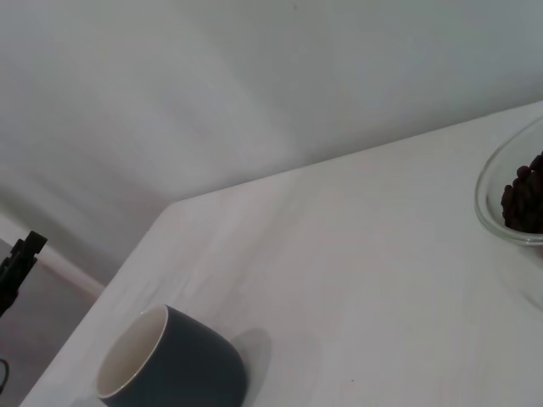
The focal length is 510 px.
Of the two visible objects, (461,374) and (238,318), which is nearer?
(461,374)

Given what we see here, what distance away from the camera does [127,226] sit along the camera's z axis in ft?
3.483

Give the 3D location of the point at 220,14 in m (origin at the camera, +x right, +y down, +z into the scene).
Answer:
(-0.056, -0.185, 0.503)

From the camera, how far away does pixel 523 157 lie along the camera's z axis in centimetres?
33.4

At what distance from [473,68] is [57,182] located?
2.753 ft

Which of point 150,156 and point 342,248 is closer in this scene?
point 342,248

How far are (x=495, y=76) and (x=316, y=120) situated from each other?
193 millimetres

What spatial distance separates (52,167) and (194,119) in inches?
17.38

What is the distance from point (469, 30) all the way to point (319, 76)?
0.152 meters

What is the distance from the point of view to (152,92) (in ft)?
2.148

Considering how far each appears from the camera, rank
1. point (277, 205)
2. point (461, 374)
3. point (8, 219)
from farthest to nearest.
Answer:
1. point (8, 219)
2. point (277, 205)
3. point (461, 374)

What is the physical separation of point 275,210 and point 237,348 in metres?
0.189

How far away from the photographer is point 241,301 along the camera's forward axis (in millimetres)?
530

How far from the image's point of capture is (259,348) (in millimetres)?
456

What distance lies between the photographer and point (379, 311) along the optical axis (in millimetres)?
384

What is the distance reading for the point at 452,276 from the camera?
0.359 meters

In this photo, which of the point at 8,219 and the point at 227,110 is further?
the point at 8,219

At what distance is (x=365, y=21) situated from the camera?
17.36 inches

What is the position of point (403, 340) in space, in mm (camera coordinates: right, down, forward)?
(86, 92, 351)

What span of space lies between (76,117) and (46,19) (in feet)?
0.611

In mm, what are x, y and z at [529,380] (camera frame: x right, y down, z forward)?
(135, 94, 278)

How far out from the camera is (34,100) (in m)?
0.792

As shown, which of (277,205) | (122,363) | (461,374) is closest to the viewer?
(461,374)
